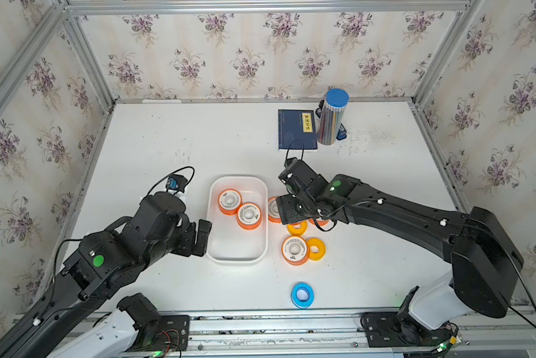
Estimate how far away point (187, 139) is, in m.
1.119
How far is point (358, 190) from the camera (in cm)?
58.9
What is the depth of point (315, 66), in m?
1.179
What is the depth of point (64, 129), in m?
0.993
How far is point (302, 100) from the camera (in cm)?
127.9
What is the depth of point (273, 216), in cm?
91.5
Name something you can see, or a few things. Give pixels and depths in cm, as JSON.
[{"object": "silver cylinder blue lid", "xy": [330, 113], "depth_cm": 98.7}, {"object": "blue sealing tape roll", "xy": [302, 295], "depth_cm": 80.3}, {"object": "dark blue booklet", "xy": [296, 128], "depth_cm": 114.0}]
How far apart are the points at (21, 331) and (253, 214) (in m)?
0.581
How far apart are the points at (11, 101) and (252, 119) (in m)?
0.701
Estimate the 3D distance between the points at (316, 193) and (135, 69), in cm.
82.7
